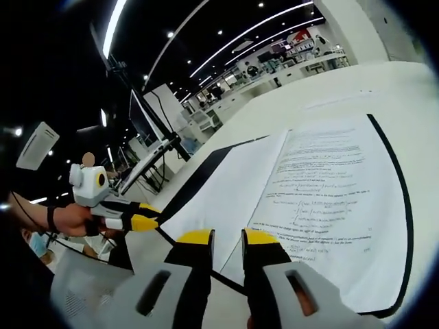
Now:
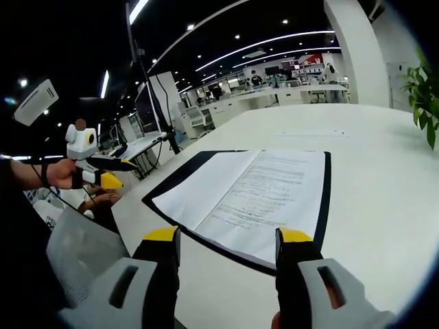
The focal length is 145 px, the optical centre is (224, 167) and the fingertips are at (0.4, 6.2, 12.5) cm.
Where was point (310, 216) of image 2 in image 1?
[397, 209]
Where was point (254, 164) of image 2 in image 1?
[286, 149]
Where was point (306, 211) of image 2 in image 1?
[390, 202]
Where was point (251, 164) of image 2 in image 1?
[282, 150]
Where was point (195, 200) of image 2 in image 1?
[217, 215]
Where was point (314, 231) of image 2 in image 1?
[405, 224]
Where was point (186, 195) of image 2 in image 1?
[204, 209]
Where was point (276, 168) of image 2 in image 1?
[319, 148]
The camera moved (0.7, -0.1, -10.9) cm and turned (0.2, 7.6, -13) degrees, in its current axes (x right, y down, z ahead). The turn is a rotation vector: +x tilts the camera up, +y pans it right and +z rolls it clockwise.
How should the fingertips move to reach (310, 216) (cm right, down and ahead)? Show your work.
Same point in image 1: (397, 209)
Lens distortion: too large to triangulate
Depth ≈ 18.0 cm
Right of the camera ≈ 12.7 cm
Down from the camera ≈ 7.3 cm
Offset = (right, down, depth) - fingertips = (12.7, 7.3, 18.0) - (0.4, 6.2, 12.5) = (12.3, 1.1, 5.5) cm
Between the fingers? no
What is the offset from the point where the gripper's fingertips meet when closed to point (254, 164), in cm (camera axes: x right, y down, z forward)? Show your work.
Same point in image 1: (286, 149)
Lens distortion: too large to triangulate
Depth ≈ 36.7 cm
Right of the camera ≈ 7.5 cm
Down from the camera ≈ -0.9 cm
Offset = (right, down, depth) - fingertips = (7.5, -0.9, 36.7) - (0.4, 6.2, 12.5) = (7.1, -7.1, 24.2) cm
Between the fingers? no
